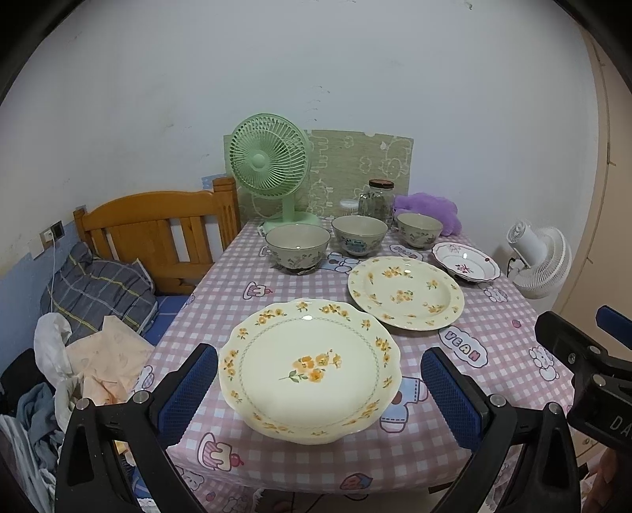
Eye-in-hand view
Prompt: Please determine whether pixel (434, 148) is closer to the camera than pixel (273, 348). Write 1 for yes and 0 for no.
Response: 0

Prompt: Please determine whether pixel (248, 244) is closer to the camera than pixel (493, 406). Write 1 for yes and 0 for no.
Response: 0

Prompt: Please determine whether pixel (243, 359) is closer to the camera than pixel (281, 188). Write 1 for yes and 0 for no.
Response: 1

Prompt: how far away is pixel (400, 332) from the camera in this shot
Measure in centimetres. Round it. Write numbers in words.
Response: thirty-four centimetres

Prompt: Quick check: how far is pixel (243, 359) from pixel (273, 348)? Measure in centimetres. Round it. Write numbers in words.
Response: four centimetres

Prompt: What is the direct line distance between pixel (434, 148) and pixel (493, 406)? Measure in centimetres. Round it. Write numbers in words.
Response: seventy-eight centimetres

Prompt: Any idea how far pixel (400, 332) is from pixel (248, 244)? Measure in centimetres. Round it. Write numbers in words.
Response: forty-two centimetres

